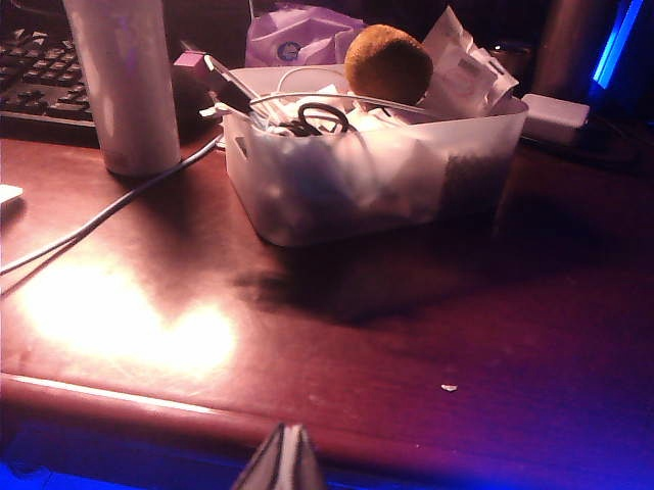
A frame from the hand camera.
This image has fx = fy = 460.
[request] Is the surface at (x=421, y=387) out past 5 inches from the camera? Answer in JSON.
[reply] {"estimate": true}
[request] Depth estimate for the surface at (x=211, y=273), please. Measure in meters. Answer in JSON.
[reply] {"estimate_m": 0.308}
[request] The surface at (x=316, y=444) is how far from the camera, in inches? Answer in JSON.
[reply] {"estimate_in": 8.4}
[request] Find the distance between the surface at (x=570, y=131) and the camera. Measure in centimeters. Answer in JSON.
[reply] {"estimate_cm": 50.6}
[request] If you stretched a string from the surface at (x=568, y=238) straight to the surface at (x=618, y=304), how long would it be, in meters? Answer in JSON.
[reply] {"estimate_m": 0.076}
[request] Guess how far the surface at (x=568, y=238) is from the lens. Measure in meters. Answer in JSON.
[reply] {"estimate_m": 0.369}
